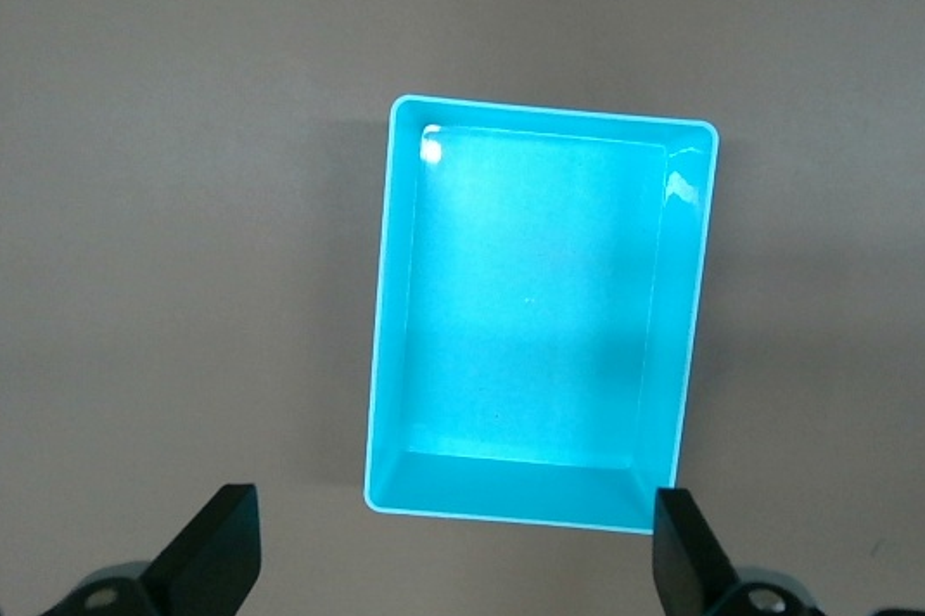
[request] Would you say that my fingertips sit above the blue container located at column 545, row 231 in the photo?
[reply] No.
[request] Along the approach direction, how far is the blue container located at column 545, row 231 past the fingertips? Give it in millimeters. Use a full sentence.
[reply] Only counting the approach direction, the blue container located at column 545, row 231 is forward of the fingertip plane by 440 millimeters.
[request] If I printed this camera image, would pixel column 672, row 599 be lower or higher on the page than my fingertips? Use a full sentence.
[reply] In the camera image, pixel column 672, row 599 appears lower than the fingertips.
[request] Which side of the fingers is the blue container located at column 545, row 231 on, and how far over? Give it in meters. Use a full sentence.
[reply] Taken left-right from the claw, the blue container located at column 545, row 231 is located 0.052 meters to the right.
